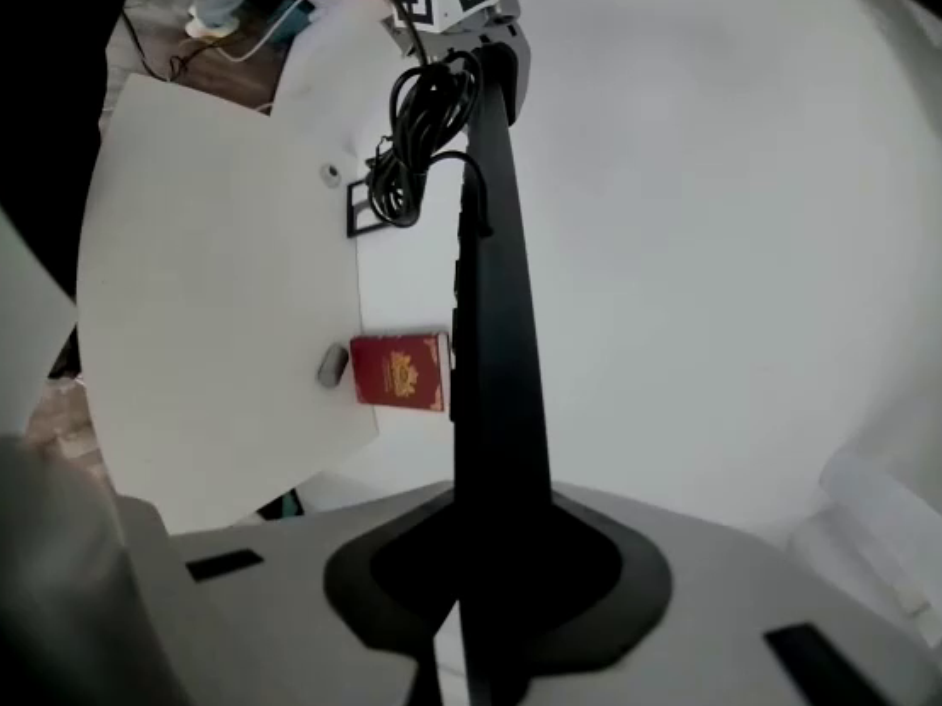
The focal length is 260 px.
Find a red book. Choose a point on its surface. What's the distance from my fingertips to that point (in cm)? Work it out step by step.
Where the fingertips would meet: at (489, 478), depth ≈ 10.7 cm
Red book: at (400, 375), depth ≈ 56.8 cm
Forward = object depth − fingertip depth = 56.8 − 10.7 = 46.1 cm
Right of the fingertips ≈ -23.5 cm
Down from the fingertips ≈ -1.2 cm
Straight-line distance = √(forward² + right² + down²) = √(46.1² + (-23.5)² + (-1.2)²) = 51.8 cm
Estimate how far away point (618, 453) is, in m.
0.514
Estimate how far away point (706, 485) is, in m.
0.466
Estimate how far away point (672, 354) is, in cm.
45.0
